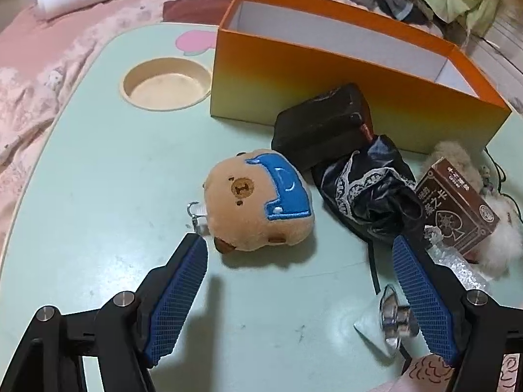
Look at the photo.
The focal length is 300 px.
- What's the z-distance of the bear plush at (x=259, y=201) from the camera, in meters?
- 0.14 meters or so.
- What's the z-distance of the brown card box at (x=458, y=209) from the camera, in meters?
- 0.16 meters or so.
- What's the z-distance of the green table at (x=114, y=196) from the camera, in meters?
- 0.15 meters or so.
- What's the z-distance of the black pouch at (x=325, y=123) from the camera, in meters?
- 0.16 meters or so.
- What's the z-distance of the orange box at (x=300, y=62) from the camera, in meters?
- 0.18 meters or so.
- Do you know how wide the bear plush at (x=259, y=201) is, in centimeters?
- 5 centimeters or so.
